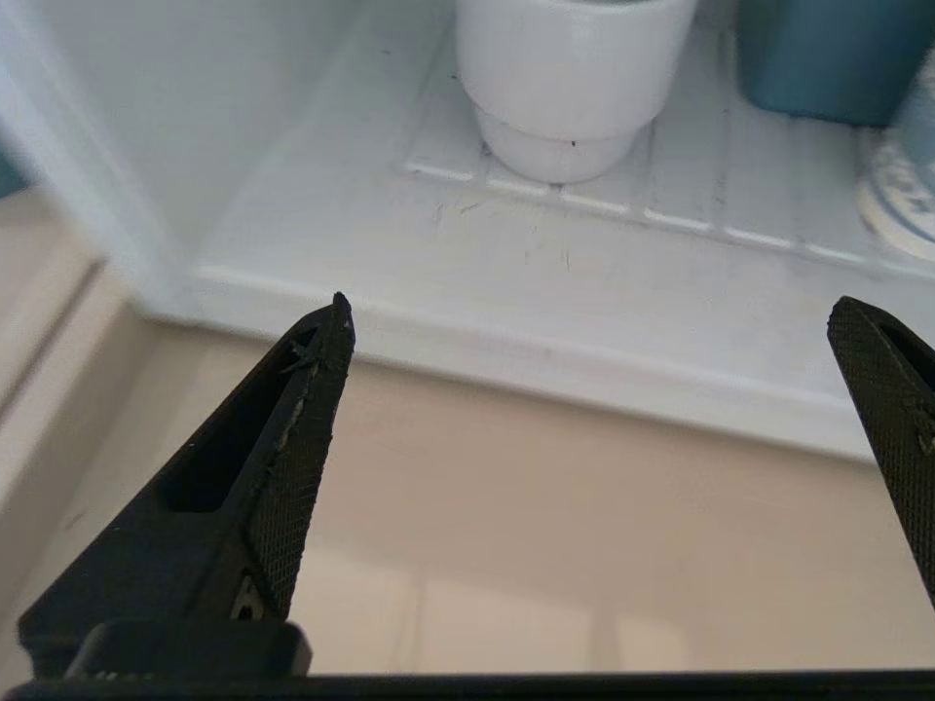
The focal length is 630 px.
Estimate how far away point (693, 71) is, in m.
0.28
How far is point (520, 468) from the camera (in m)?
0.24
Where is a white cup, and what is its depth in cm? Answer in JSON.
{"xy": [568, 61], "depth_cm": 20.1}
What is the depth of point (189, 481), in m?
0.08
